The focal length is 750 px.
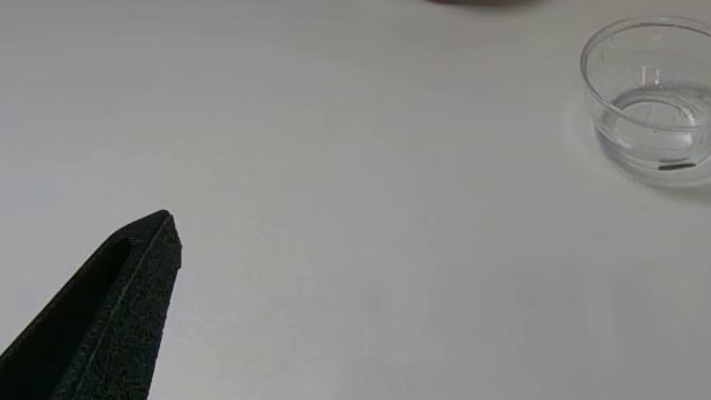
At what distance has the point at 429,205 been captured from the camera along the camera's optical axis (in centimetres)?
37.3

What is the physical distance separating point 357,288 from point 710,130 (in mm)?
191

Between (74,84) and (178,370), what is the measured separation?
0.226m

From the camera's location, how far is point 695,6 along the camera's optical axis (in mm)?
460

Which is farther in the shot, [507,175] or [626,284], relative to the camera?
[507,175]

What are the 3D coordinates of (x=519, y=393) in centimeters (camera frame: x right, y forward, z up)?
(6.7, 29.8, -7.9)

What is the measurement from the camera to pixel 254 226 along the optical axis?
1.238 feet

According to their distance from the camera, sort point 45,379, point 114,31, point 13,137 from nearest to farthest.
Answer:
point 45,379
point 13,137
point 114,31

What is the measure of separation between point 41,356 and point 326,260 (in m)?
0.268

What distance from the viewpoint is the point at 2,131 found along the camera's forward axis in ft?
1.470

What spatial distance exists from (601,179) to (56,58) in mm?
342

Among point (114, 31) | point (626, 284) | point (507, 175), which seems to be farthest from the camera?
point (114, 31)

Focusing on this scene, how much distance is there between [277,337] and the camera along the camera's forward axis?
1.083 feet

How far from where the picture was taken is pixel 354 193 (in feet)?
1.263

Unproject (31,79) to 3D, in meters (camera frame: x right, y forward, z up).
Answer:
(-0.197, 0.481, 0.073)

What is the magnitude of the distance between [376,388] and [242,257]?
9.8 centimetres

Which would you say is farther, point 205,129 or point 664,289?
point 205,129

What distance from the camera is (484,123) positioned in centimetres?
41.0

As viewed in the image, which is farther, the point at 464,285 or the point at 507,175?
the point at 507,175

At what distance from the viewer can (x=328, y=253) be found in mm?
360

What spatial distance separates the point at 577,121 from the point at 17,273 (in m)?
0.296

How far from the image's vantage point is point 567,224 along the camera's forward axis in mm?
354

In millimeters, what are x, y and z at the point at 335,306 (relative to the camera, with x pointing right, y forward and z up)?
(-8, 338, -49)
